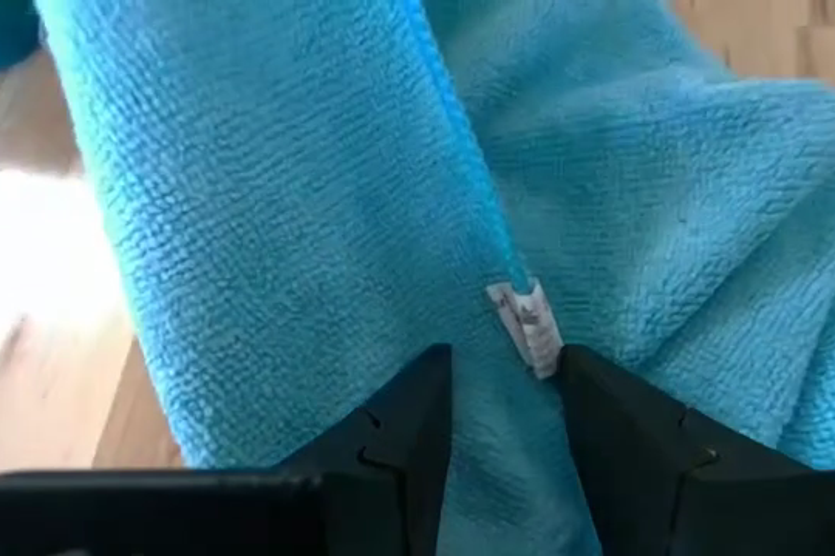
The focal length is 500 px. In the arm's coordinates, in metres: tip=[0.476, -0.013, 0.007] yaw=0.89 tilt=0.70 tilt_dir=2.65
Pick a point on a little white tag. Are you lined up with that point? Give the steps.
Little white tag: pixel (524, 323)
Where the gripper would land if it went straight down: (515, 369)
Offset right in the image: about 0.003 m
Offset up in the image: about 0.008 m
Image right, in the arm's axes = (cos(yaw), sin(yaw)) = (cos(0.89), sin(0.89)) = (0.629, 0.777)
Image up, in the arm's axes = (-sin(yaw), cos(yaw)) = (-0.777, 0.629)
Move = offset right * image right + offset up * image up = 0.003 * (0.629, 0.777) + 0.008 * (-0.777, 0.629) = (-0.004, 0.007) m
Target = tip + move = (0.476, -0.013) + (-0.004, 0.007) = (0.472, -0.006) m
Length of the move = sqrt((-0.004)^2 + 0.007^2) = 0.008 m
Lined up (within 0.02 m)? 0.008 < 0.02, so yes
